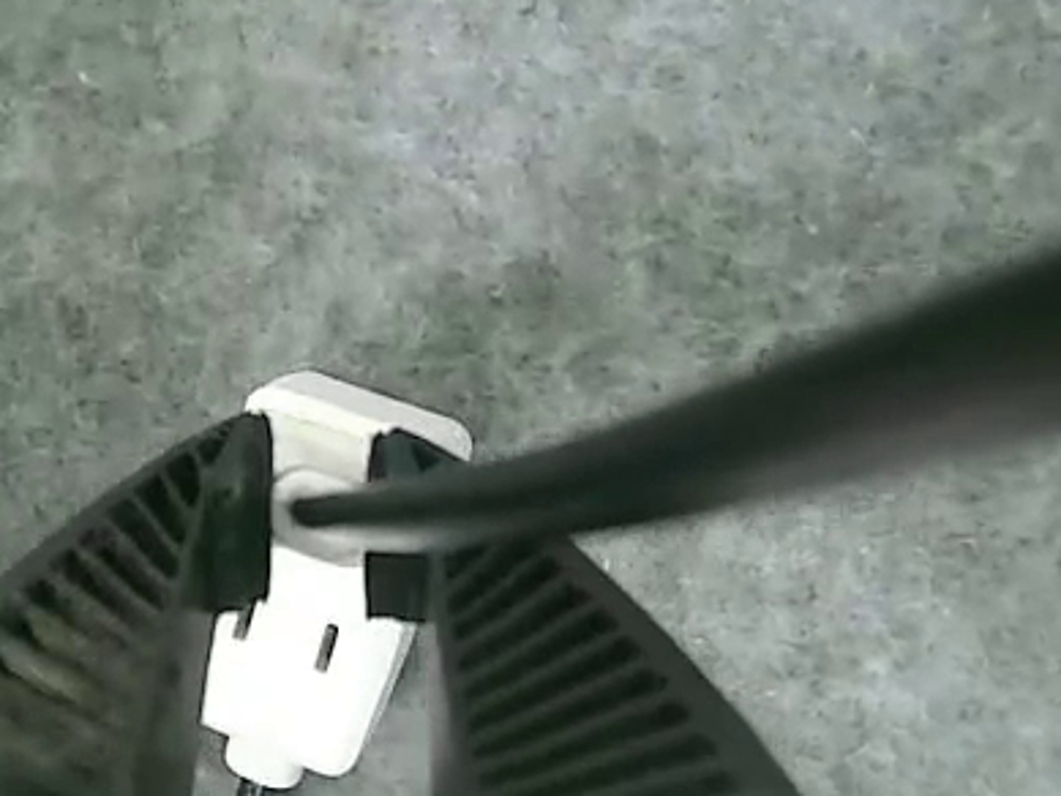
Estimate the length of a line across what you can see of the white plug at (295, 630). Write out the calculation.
True size ≈ 5.8 cm
Edges: (248, 780), (370, 393)
Size in pixels = √((370 - 248)² + (780 - 393)²) = 406 px
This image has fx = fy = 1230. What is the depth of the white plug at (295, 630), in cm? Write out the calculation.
Distance from the camera = focal length × true size / size in pixels = 1230 × 5.8 / 406 = 17.6 cm
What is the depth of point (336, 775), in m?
0.185
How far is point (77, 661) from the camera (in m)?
0.093
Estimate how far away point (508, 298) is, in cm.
17.8
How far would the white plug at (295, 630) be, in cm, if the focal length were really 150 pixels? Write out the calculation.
Distance from the camera = focal length × true size / size in pixels = 150 × 5.8 / 406 = 2.1 cm
